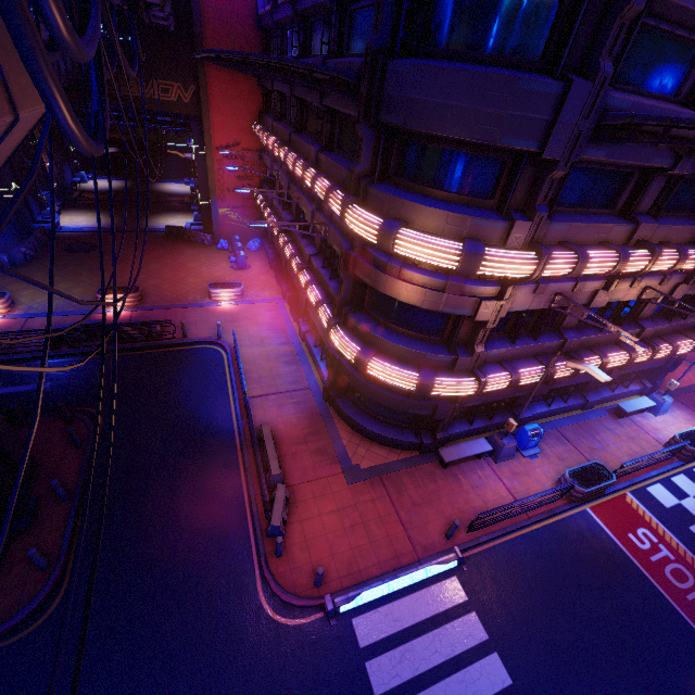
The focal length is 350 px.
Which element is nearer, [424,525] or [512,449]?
[424,525]

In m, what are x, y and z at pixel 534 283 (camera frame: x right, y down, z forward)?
(6.15, -2.09, 11.41)

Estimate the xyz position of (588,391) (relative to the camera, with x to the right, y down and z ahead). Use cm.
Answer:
(1317, 241, 1903)

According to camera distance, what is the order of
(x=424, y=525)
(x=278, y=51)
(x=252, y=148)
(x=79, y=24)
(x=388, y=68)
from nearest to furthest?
(x=79, y=24) < (x=388, y=68) < (x=424, y=525) < (x=278, y=51) < (x=252, y=148)

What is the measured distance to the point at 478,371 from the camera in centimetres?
1249

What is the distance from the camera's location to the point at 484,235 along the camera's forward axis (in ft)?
31.6

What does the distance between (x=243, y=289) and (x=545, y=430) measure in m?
20.5

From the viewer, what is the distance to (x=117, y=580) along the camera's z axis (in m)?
10.4

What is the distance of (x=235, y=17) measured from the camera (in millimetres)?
22203

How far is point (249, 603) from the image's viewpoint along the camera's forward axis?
10336 mm

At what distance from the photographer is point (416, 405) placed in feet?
44.8

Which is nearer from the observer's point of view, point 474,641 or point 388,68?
point 388,68

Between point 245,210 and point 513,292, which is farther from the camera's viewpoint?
point 245,210

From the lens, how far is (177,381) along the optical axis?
1706cm

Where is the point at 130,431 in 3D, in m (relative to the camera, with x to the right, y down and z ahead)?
(-9.02, 3.50, 14.47)

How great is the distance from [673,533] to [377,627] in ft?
42.2

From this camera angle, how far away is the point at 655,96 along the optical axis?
30.6 ft

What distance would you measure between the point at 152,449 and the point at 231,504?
165 inches

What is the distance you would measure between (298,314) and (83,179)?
34.6m

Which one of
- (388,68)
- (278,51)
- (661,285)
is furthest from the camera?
(278,51)

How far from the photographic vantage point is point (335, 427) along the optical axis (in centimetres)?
1581

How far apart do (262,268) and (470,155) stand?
2108 centimetres

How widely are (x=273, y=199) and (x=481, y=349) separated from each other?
19244mm
